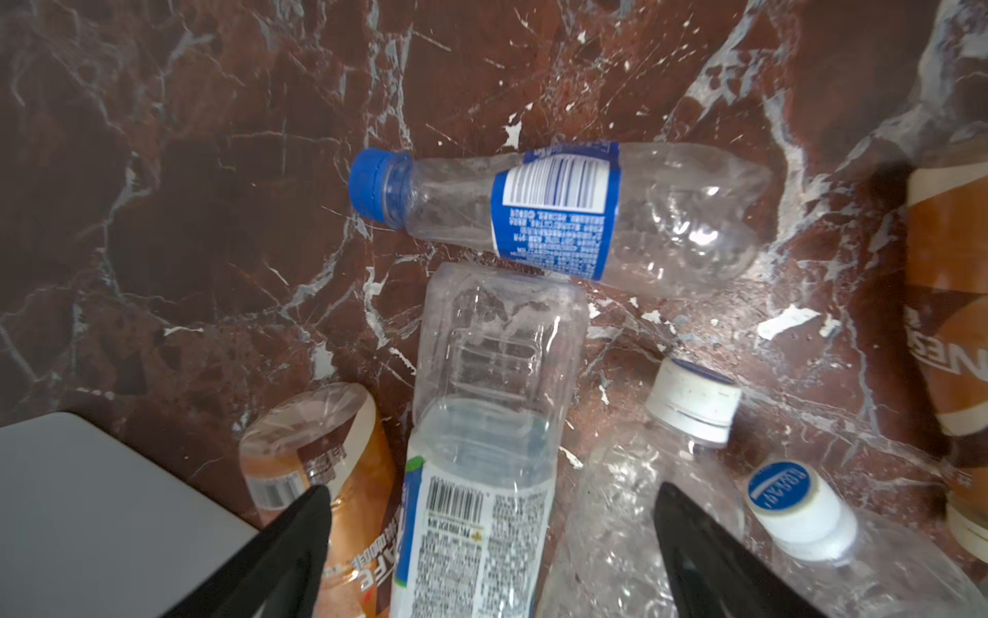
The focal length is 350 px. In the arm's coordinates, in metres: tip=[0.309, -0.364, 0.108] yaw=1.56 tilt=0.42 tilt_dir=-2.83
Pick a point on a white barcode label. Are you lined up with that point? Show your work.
White barcode label: pixel (455, 502)
Where the gripper would land: (501, 451)
Offset right in the picture ≈ -0.017 m
Offset up in the picture ≈ -0.019 m
Picture right, in the arm's axes = (cos(yaw), sin(yaw)) = (cos(1.56), sin(1.56)) = (0.011, 1.000)
Picture up, in the arm's axes = (-sin(yaw), cos(yaw)) = (-1.000, 0.011)
Move = offset right · picture right + offset up · picture up = -0.017 · (0.011, 1.000) + (-0.019) · (-1.000, 0.011) = (0.019, -0.017) m
New position = tip + move = (0.309, -0.364) + (0.019, -0.017) = (0.328, -0.381) m
Length of the move = √(0.019² + (-0.017)²) = 0.025 m
Lined up (within 0.02 m)? 0.025 ≥ 0.02, so no
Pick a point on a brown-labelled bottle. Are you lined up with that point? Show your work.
Brown-labelled bottle: pixel (330, 469)
Where the gripper would land: (501, 451)
Offset right in the picture ≈ -0.071 m
Offset up in the picture ≈ -0.015 m
Picture right, in the arm's axes = (cos(yaw), sin(yaw)) = (cos(1.56), sin(1.56)) = (0.011, 1.000)
Picture up, in the arm's axes = (-sin(yaw), cos(yaw)) = (-1.000, 0.011)
Move = offset right · picture right + offset up · picture up = -0.071 · (0.011, 1.000) + (-0.015) · (-1.000, 0.011) = (0.014, -0.071) m
New position = tip + move = (0.309, -0.364) + (0.014, -0.071) = (0.323, -0.435) m
Length of the move = √(0.014² + (-0.071)²) = 0.072 m
Lined up (within 0.02 m)? 0.072 ≥ 0.02, so no
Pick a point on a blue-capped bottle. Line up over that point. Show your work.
Blue-capped bottle: pixel (562, 215)
Where the gripper would land: (501, 451)
Offset right in the picture ≈ 0.021 m
Offset up in the picture ≈ 0.077 m
Picture right, in the arm's axes = (cos(yaw), sin(yaw)) = (cos(1.56), sin(1.56)) = (0.011, 1.000)
Picture up, in the arm's axes = (-sin(yaw), cos(yaw)) = (-1.000, 0.011)
Move = offset right · picture right + offset up · picture up = 0.021 · (0.011, 1.000) + 0.077 · (-1.000, 0.011) = (-0.077, 0.022) m
New position = tip + move = (0.309, -0.364) + (-0.077, 0.022) = (0.232, -0.342) m
Length of the move = √((-0.077)² + 0.022²) = 0.080 m
Lined up to begin with (within 0.02 m)? 0.080 ≥ 0.02, so no
